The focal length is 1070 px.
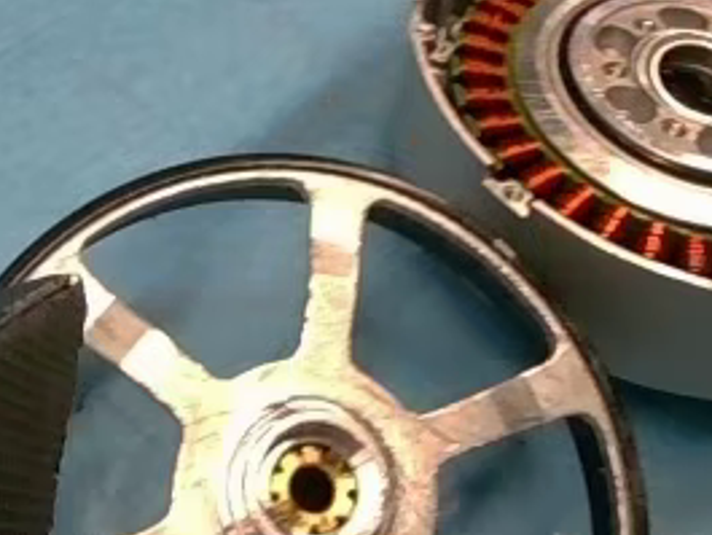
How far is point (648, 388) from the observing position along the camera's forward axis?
0.156 metres

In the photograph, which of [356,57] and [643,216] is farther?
[356,57]

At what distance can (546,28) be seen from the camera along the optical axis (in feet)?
0.530

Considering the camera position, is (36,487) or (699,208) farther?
(699,208)

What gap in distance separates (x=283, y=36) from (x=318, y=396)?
93 millimetres

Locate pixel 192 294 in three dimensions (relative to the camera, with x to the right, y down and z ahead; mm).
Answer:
(-24, 4, 155)

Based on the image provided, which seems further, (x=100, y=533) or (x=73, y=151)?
(x=73, y=151)

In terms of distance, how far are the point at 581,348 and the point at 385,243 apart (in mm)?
45

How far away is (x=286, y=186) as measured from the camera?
128mm

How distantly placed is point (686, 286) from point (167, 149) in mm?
84

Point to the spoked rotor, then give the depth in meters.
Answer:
[318,482], 0.112 meters

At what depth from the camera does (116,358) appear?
0.113 meters

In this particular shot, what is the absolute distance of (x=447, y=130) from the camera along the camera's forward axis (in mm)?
140

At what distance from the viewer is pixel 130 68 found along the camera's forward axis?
0.179 meters

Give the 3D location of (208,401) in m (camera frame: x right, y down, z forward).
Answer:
(-0.016, 0.014, 0.113)

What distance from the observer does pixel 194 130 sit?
0.173 meters

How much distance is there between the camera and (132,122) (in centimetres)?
17.2
